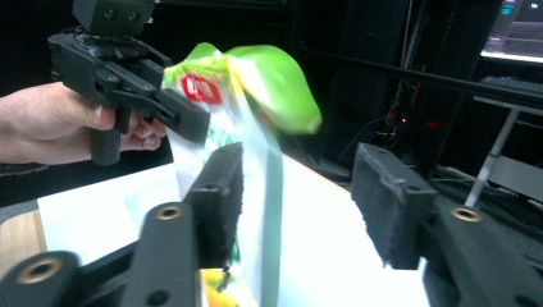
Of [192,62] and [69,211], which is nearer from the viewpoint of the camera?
[192,62]

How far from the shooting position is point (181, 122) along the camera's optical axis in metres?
0.179

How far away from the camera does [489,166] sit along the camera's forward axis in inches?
56.65

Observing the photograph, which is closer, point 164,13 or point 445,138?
point 164,13

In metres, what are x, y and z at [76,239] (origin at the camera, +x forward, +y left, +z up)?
(0.429, 0.303, -0.135)

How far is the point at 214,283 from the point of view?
16.4 centimetres

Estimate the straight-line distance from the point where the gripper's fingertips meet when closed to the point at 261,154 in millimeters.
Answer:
26

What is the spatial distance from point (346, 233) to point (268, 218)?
1.253 feet

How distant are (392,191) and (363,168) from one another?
0.021 metres

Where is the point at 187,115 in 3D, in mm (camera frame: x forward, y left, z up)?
(173, 52, 23)

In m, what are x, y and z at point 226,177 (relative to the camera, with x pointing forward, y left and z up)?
(0.075, 0.012, -0.006)

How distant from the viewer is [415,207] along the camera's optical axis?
0.070 metres

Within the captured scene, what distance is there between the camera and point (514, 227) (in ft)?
4.968

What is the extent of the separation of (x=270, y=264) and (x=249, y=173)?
0.054 m

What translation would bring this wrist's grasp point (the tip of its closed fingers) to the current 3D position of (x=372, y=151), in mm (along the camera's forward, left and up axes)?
(-16, -26, 7)

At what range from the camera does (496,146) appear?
138.5 centimetres

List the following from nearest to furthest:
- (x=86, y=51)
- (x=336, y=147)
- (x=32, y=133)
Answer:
(x=86, y=51)
(x=32, y=133)
(x=336, y=147)

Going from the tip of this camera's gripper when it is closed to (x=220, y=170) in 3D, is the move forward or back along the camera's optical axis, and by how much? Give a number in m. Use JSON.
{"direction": "back", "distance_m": 0.034}

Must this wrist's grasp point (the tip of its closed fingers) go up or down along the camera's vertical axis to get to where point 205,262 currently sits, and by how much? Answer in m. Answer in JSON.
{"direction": "down", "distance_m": 0.023}

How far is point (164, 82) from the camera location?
0.197 metres

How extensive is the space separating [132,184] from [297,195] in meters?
0.339

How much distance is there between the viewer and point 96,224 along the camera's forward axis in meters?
0.462

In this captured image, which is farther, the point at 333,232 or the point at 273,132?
the point at 333,232

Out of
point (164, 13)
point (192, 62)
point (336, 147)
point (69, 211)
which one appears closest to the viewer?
point (192, 62)

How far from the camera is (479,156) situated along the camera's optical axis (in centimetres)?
187.7

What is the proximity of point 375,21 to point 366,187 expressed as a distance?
159.9 centimetres
